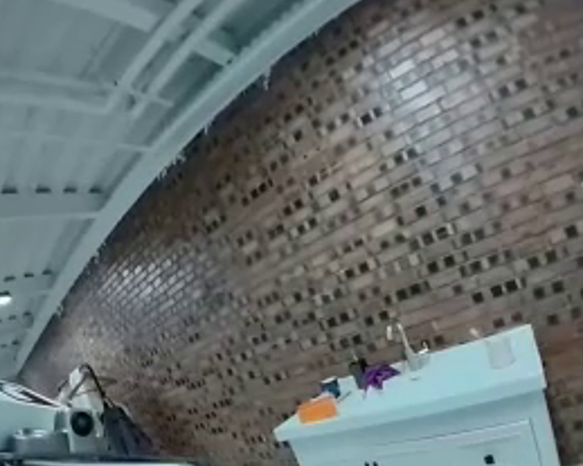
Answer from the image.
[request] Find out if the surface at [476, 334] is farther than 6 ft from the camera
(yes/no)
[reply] no
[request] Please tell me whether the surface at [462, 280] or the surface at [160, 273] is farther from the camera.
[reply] the surface at [160, 273]
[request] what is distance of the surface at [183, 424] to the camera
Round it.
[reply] about 8 ft
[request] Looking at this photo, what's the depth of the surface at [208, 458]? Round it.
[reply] about 7 ft
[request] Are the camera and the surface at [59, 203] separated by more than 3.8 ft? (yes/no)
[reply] yes
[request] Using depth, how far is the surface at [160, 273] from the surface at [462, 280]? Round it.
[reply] about 7 ft
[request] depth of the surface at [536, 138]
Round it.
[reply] about 4 ft
